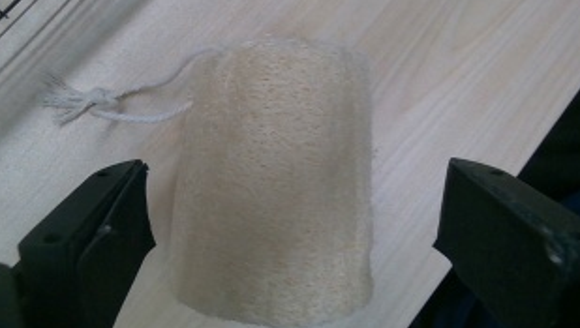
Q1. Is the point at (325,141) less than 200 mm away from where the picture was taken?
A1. Yes.

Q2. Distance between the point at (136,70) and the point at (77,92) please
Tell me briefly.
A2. 23 mm

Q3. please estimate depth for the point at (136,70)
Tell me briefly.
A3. The camera is 150 mm from the point at (136,70).

